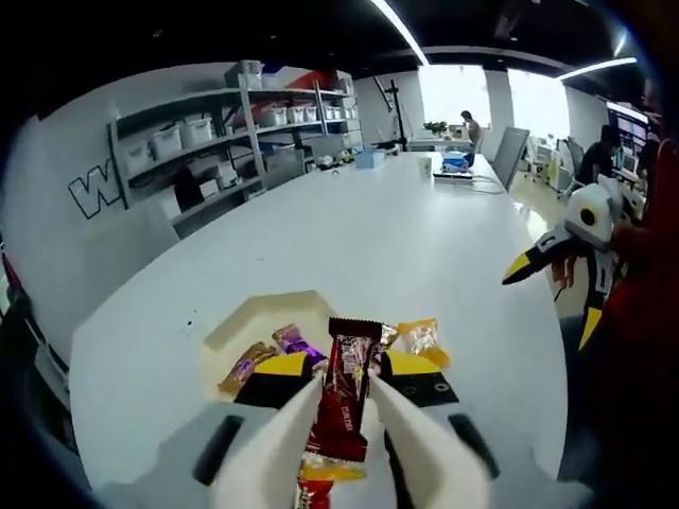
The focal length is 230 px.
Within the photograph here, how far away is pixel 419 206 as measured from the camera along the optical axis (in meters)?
0.63

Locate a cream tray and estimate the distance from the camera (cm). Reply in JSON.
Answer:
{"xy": [255, 318], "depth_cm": 32.3}

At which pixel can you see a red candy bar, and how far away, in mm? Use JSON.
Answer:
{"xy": [342, 388], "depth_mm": 113}

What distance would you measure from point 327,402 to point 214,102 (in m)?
2.84

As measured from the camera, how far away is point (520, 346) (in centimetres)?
20.1

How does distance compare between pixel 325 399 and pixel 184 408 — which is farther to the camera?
pixel 184 408

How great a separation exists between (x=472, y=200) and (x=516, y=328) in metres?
0.50

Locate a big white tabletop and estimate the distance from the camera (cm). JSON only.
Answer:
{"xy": [350, 233], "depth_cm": 54.3}

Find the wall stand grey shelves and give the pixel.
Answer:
[227,134]

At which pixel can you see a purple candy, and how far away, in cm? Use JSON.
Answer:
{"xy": [291, 341], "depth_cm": 25.9}

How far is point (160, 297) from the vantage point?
0.43m

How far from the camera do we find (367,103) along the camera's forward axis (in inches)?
177.83

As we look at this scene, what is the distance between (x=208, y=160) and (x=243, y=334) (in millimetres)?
2693

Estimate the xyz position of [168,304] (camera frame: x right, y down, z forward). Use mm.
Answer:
(-417, 118, 401)

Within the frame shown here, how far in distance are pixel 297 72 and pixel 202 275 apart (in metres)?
4.25

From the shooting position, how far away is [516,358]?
19.0cm

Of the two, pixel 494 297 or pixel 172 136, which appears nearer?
pixel 494 297

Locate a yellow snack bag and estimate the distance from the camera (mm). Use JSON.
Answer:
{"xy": [419, 340], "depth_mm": 237}

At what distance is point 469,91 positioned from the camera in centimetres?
355.9

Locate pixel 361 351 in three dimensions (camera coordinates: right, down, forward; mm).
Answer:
(11, 60, 131)

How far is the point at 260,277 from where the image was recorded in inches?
17.45

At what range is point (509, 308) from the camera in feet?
0.84

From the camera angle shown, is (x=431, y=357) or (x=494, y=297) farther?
(x=494, y=297)
